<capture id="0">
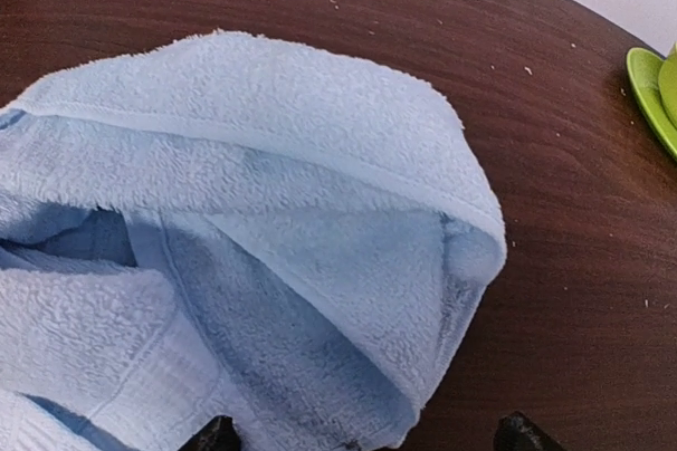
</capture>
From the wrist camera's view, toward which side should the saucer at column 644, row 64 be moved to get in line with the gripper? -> left
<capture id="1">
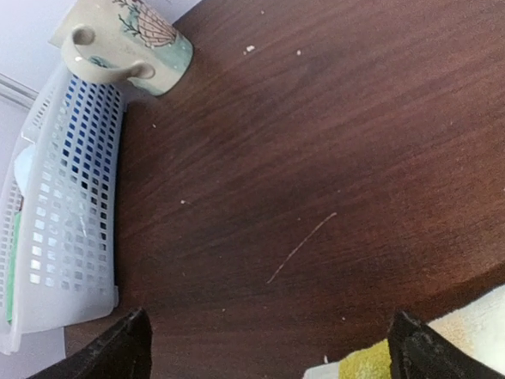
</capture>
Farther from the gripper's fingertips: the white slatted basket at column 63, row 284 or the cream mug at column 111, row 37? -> the cream mug
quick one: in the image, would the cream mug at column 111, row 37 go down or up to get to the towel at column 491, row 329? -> down
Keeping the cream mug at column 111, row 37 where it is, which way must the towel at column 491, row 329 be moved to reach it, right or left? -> left
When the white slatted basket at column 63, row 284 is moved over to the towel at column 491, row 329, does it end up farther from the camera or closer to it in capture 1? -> closer
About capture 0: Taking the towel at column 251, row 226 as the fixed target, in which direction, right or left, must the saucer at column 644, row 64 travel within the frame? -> left
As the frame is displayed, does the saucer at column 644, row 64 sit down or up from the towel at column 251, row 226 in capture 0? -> up
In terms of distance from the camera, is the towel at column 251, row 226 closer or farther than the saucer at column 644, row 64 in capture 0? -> closer
